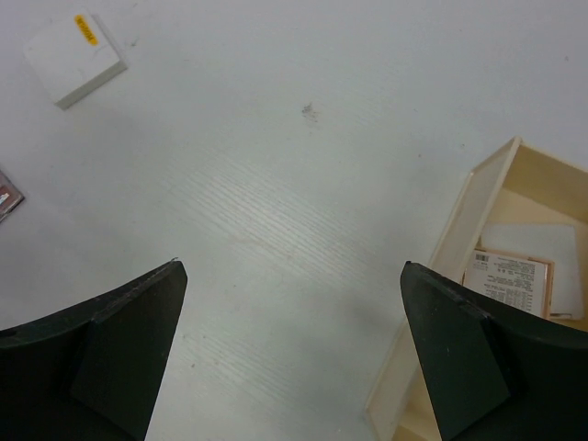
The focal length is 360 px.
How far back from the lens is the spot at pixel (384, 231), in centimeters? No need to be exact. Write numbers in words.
thirty-one centimetres

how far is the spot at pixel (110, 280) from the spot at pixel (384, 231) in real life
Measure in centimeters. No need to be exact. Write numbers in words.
twenty-five centimetres

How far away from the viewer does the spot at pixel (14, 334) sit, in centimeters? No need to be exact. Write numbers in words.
seven centimetres

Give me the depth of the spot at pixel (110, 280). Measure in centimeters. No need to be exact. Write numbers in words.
thirty-two centimetres

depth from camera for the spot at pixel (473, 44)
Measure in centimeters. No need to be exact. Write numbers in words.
thirty-four centimetres

